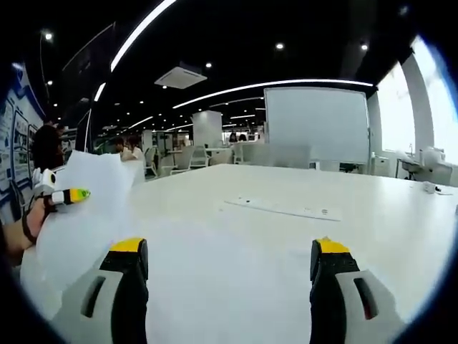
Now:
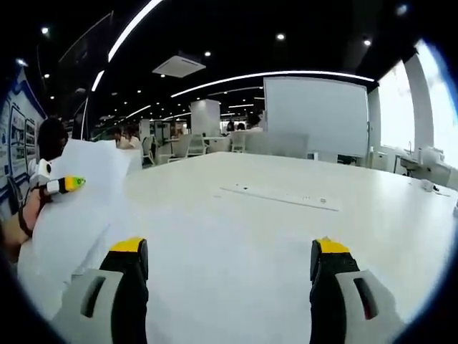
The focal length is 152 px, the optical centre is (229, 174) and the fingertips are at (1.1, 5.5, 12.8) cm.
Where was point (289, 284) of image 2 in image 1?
[289, 291]
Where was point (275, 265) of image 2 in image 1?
[276, 274]
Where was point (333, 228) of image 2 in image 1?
[334, 234]
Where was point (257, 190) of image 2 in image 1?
[260, 202]
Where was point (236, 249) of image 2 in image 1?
[239, 260]
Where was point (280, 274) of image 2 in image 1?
[280, 282]
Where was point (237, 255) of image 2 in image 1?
[239, 265]
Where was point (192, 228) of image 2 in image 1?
[195, 240]
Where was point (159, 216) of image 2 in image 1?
[163, 229]
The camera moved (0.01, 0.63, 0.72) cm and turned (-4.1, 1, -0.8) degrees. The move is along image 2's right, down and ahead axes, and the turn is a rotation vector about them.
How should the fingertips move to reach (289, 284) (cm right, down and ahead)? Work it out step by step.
Match in image 1: (289, 291)
Lens distortion: too large to triangulate
Depth by eye ≈ 12.0 cm
Right of the camera ≈ 6.3 cm
Down from the camera ≈ 11.6 cm
From the fingertips = (right, down, depth) − fingertips = (6.3, 11.6, 12.0) − (1.1, 5.5, 12.8) = (5.2, 6.1, -0.8) cm
Between the fingers? no
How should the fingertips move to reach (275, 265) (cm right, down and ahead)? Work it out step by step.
Match in image 1: (276, 274)
Lens distortion: too large to triangulate
Depth by eye ≈ 15.1 cm
Right of the camera ≈ 5.5 cm
Down from the camera ≈ 10.9 cm
From the fingertips = (right, down, depth) − fingertips = (5.5, 10.9, 15.1) − (1.1, 5.5, 12.8) = (4.4, 5.4, 2.3) cm
Between the fingers? no
